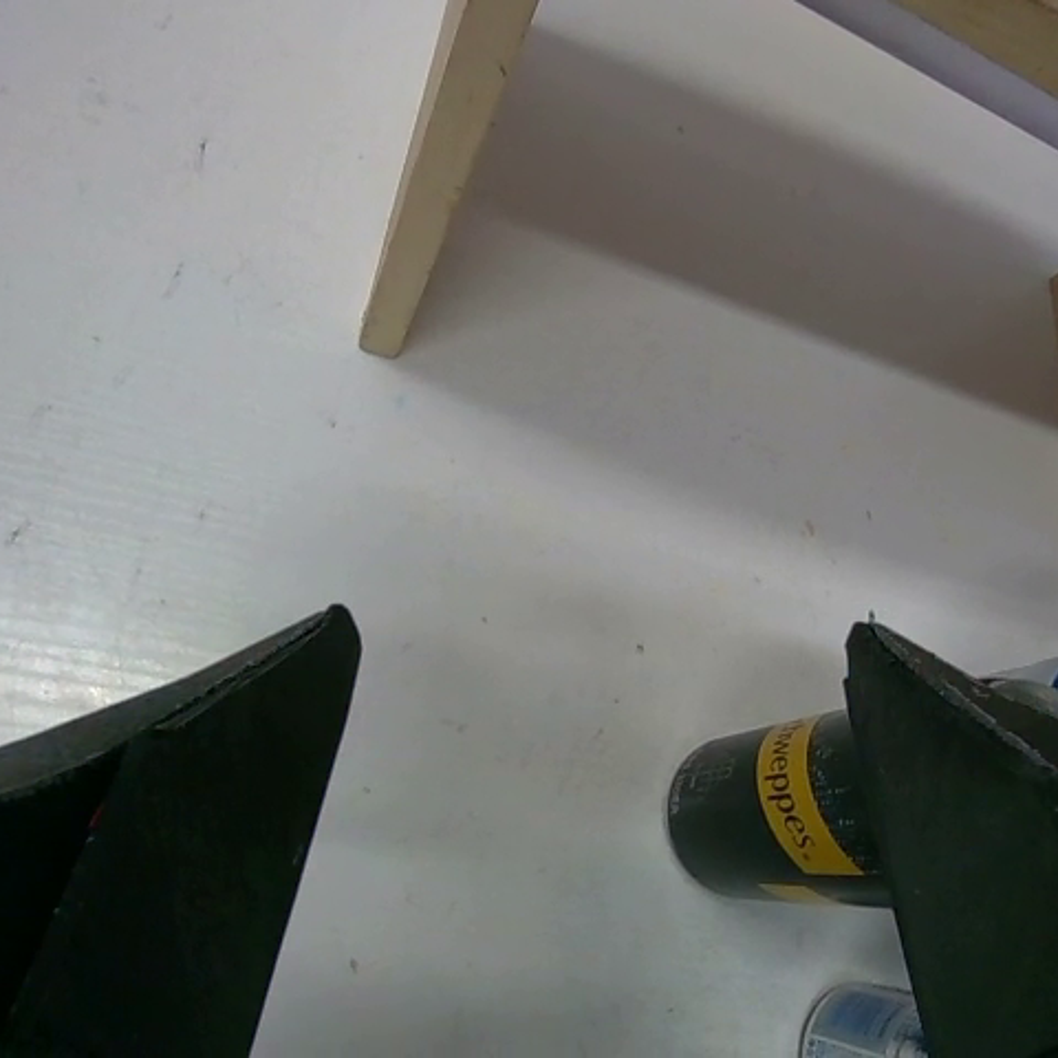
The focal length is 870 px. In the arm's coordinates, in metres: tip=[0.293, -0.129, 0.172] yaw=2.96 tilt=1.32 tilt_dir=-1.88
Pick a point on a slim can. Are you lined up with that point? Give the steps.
Slim can: pixel (858, 1019)
Where the gripper would land if lowered vertically: (395, 759)
Offset right in the image ~ 0.163 m
Offset up in the image ~ -0.078 m
Image right, in the arm's axes = (cos(yaw), sin(yaw)) = (cos(2.96), sin(2.96)) = (-0.984, 0.181)
Image up, in the arm's axes = (-sin(yaw), cos(yaw)) = (-0.181, -0.984)
Move = offset right * image right + offset up * image up = 0.163 * (-0.984, 0.181) + (-0.078) * (-0.181, -0.984) = (-0.146, 0.106) m
Goal = tip + move = (0.293, -0.129) + (-0.146, 0.106) = (0.147, -0.023) m
Length of the move = sqrt((-0.146)**2 + 0.106**2) = 0.180 m
Lined up (within 0.02 m)? 0.180 >= 0.02, so no
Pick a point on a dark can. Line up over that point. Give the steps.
Dark can: pixel (763, 814)
Where the gripper would land if lowered vertically: (395, 759)
Offset right in the image ~ 0.095 m
Offset up in the image ~ -0.017 m
Image right, in the arm's axes = (cos(yaw), sin(yaw)) = (cos(2.96), sin(2.96)) = (-0.984, 0.181)
Image up, in the arm's axes = (-sin(yaw), cos(yaw)) = (-0.181, -0.984)
Move = offset right * image right + offset up * image up = 0.095 * (-0.984, 0.181) + (-0.017) * (-0.181, -0.984) = (-0.090, 0.034) m
Goal = tip + move = (0.293, -0.129) + (-0.090, 0.034) = (0.203, -0.095) m
Length of the move = sqrt((-0.090)**2 + 0.034**2) = 0.096 m
Lined up already (within 0.02 m)? 0.096 >= 0.02, so no
